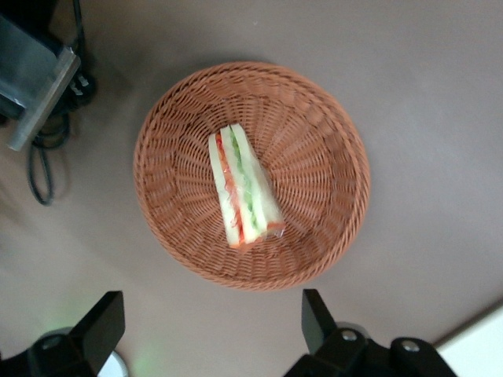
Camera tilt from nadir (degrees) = 21
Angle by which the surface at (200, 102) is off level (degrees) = 60
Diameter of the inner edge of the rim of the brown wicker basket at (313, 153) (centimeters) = 27
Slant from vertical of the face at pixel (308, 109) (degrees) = 29
